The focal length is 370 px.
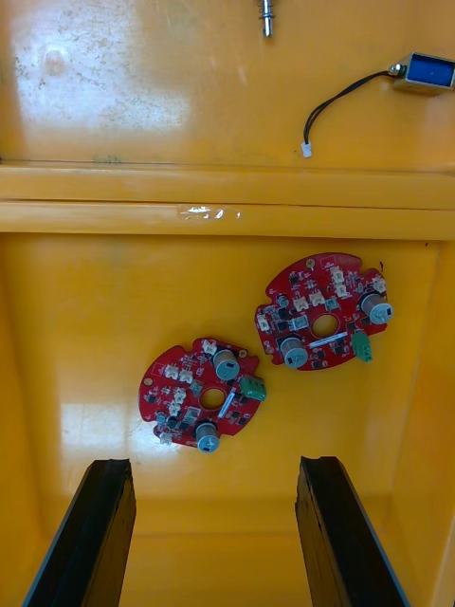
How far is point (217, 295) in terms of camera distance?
261mm

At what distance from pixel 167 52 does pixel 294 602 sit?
1.295ft

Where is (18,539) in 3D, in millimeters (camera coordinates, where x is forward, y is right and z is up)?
(285, -155, -189)

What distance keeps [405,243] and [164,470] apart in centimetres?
25.5

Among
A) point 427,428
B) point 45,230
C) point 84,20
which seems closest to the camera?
point 45,230

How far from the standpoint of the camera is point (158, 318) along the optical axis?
265 mm

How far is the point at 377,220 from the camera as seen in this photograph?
0.606 feet

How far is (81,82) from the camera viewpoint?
22.1 cm

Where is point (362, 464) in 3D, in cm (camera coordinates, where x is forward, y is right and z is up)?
(30.9, 12.0, -14.2)

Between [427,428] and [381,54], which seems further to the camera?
[427,428]

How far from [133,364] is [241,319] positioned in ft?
0.29

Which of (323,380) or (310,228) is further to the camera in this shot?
(323,380)

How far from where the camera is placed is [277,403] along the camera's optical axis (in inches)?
11.37

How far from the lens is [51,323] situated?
0.27m

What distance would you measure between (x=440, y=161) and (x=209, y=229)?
168 mm

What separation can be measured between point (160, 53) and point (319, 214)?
0.451ft

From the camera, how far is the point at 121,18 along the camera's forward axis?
0.21m

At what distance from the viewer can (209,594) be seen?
28.8cm

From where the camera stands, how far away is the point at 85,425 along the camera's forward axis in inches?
11.47

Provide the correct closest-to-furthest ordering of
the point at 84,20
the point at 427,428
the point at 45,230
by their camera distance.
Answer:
the point at 45,230
the point at 84,20
the point at 427,428

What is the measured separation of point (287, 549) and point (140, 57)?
1.271 ft

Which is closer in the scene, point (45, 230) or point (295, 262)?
point (45, 230)

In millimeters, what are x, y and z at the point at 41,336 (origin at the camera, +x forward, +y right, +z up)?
(268, -128, -30)
